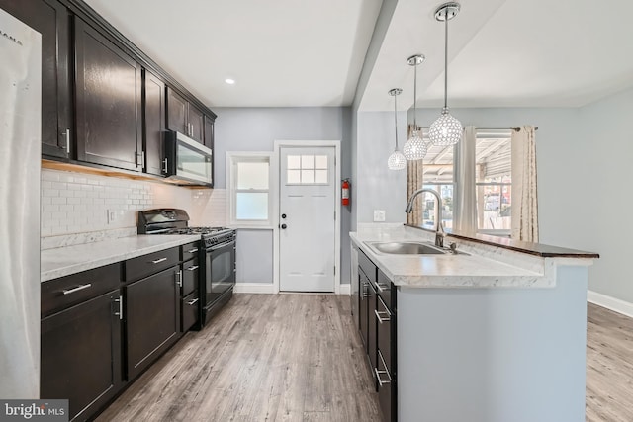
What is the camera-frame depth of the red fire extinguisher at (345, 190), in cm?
362.4
